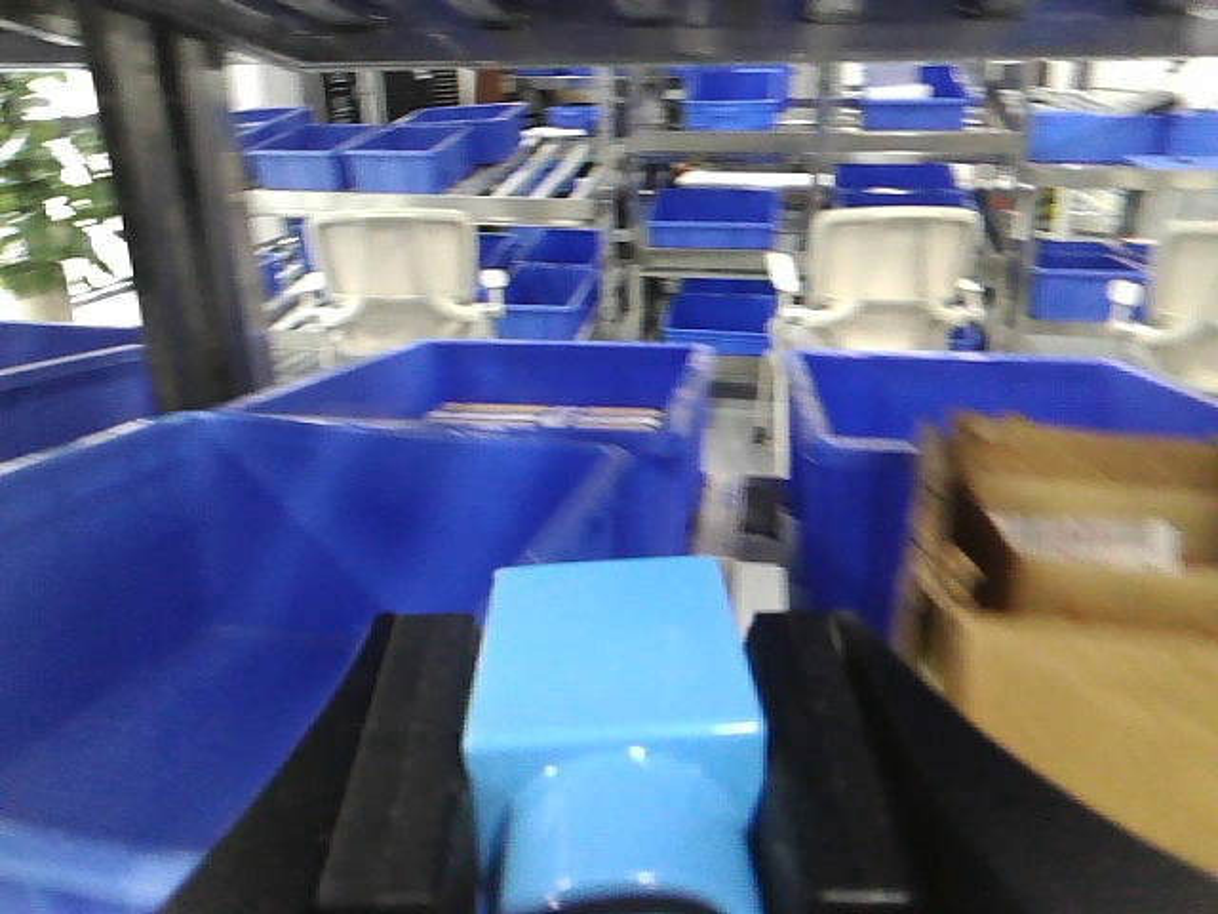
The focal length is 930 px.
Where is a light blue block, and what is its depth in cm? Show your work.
Pixel: (611, 713)
Edge pixels: (463, 735), (762, 735)
Span in the image = 762 − 463 = 299 px
Physical span ≈ 2.9 cm
Distance from the camera = focal length × physical span / span in the image = 930 × 2.9 / 299 = 9.0 cm
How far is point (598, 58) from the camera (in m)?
0.902
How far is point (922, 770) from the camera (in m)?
0.083
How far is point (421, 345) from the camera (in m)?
1.030
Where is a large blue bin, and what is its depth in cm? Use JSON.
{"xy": [248, 591], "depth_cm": 66.2}
